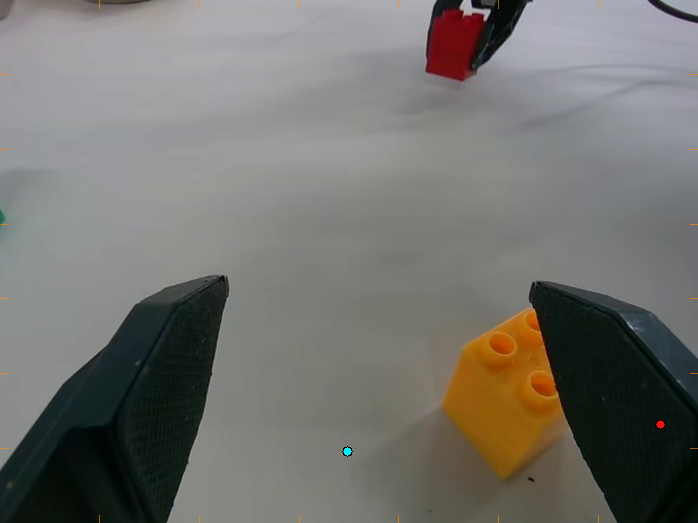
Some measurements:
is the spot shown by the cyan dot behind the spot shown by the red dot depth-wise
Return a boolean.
true

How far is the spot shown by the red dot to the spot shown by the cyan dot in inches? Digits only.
4.0

